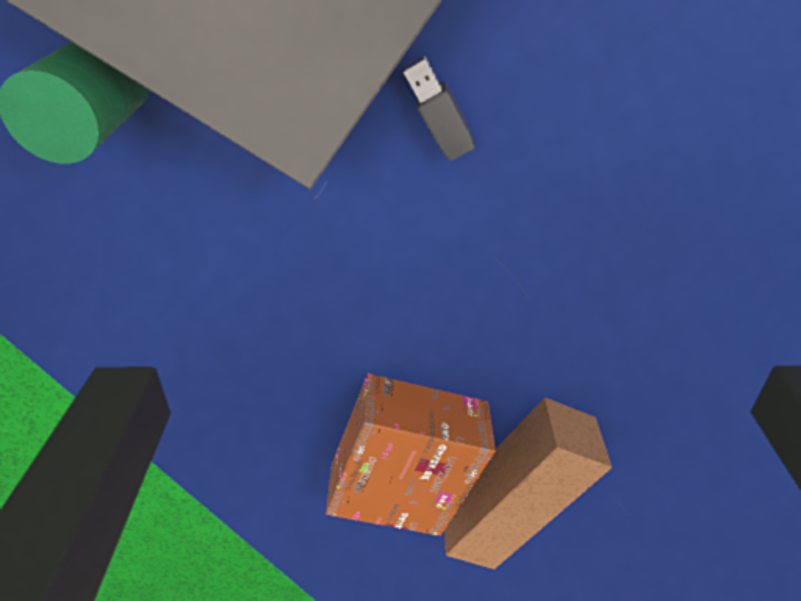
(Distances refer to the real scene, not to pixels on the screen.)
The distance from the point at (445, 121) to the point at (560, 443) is 15.9 centimetres.
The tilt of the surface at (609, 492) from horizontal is 0°.
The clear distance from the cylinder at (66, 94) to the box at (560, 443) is 22.1 centimetres.
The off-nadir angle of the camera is 37°.
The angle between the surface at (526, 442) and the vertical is 0°.
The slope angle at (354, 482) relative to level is 0°.
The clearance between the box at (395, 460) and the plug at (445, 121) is 11.9 centimetres.
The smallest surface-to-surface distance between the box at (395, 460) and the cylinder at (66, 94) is 15.1 centimetres.
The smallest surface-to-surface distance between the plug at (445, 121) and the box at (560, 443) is 14.2 centimetres.
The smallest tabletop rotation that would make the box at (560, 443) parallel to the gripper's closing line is 63°.
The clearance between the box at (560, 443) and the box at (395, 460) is 1.2 centimetres.
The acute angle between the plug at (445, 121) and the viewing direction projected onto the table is 30°.
